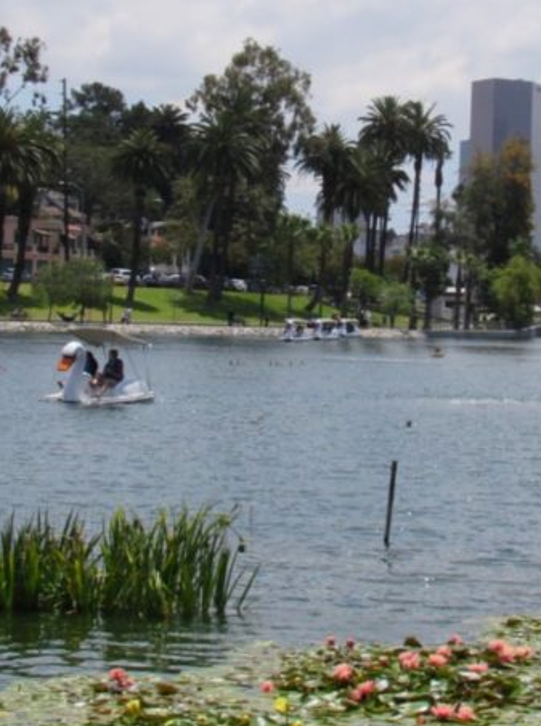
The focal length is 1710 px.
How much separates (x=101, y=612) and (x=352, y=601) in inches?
189

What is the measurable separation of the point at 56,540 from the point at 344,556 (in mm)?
8590

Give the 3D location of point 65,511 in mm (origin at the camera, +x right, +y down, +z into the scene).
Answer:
(-4478, 3240, 37400)

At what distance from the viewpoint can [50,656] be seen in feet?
69.7

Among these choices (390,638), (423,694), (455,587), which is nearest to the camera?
(423,694)

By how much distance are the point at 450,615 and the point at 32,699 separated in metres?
9.08

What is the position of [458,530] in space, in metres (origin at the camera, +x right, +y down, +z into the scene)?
(4.01, 3.58, 36.59)

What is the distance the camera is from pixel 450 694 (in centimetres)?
1860

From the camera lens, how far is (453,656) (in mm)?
20395

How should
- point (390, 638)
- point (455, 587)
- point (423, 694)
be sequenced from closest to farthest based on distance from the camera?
point (423, 694) < point (390, 638) < point (455, 587)

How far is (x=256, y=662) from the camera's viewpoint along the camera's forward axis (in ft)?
69.0

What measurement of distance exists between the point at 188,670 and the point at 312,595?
6.97m

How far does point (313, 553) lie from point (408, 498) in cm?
1066

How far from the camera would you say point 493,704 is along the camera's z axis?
60.7 ft

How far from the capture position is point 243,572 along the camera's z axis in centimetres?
2868

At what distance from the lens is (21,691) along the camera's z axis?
61.3ft

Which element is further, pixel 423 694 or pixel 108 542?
pixel 108 542

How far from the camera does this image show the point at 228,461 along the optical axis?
2014 inches

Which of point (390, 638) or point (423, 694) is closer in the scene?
point (423, 694)

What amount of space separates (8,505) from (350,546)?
28.5ft

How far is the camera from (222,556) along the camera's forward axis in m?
24.6

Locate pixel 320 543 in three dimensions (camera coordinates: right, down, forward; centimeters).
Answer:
(98, 355, 3372)

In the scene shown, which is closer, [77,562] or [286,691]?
[286,691]
